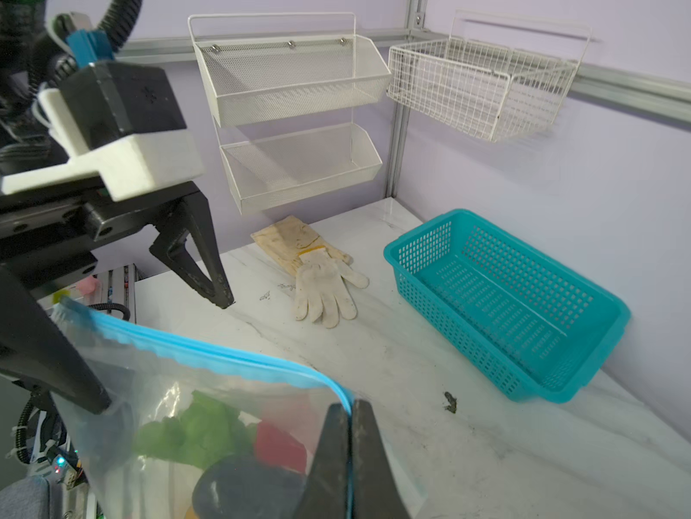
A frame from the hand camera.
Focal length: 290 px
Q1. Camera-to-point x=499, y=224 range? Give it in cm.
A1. 64.5 centimetres.

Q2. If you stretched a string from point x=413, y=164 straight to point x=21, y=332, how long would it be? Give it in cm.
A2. approx 83.0 centimetres

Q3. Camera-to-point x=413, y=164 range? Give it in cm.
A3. Looks like 82.8 centimetres.

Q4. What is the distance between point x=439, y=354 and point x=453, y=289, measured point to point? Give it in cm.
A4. About 16.0 centimetres, straight-line.

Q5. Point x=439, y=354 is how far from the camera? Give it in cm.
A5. It's 53.4 centimetres away.

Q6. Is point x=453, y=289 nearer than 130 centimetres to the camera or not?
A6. yes

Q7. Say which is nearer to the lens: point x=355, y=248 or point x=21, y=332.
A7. Point x=21, y=332 is the nearer one.

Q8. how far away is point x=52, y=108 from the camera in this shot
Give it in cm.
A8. Looks like 11.1 centimetres.

